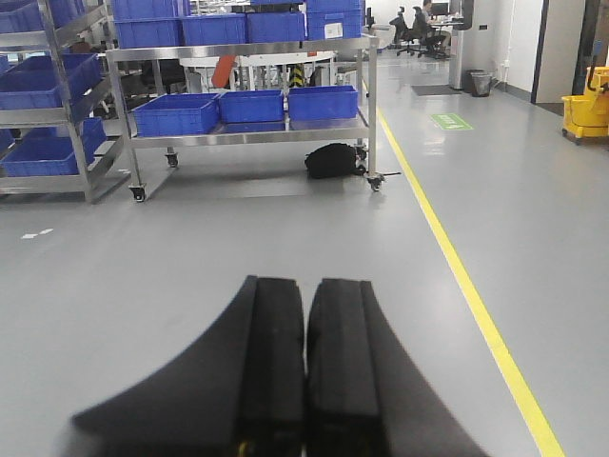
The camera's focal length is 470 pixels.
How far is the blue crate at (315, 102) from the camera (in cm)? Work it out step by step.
Actual size ≈ 43.0 cm
Endpoints: (288, 104), (357, 101)
Apparent size = √((357 − 288)² + (104 − 101)²) = 69 px
Distance from the camera = focal length × actual size / apparent size = 470 × 43.0 / 69 = 292.9 cm
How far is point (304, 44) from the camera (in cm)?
252.6
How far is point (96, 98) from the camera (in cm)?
303.3
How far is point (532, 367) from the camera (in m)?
1.374
